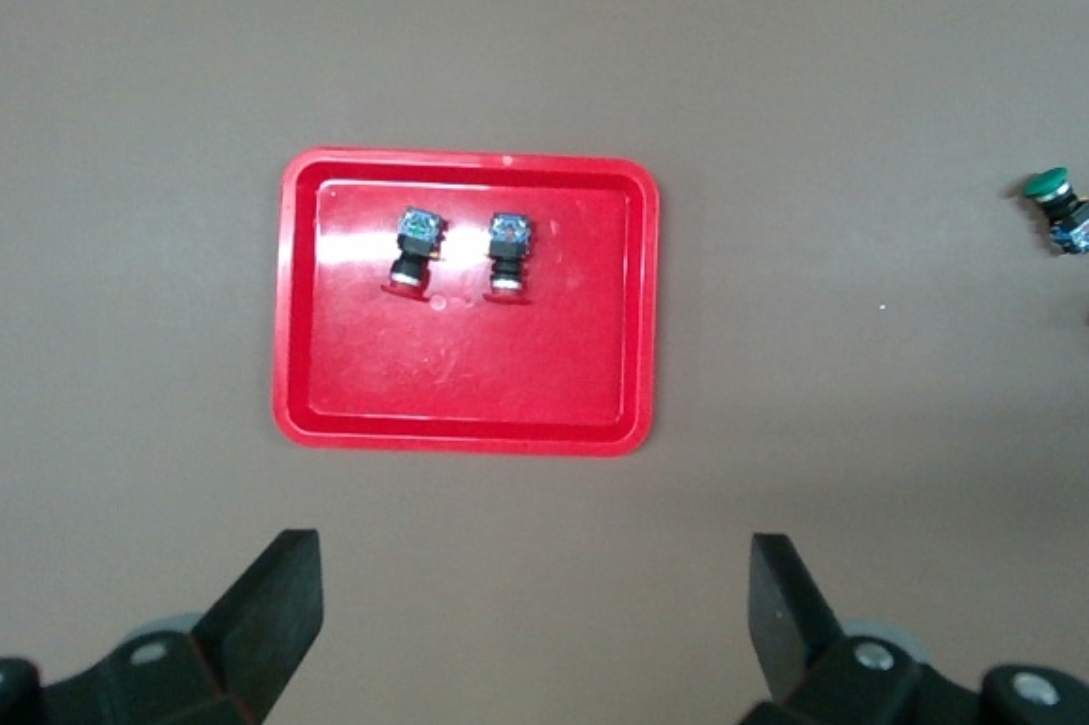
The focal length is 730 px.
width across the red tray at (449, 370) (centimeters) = 33
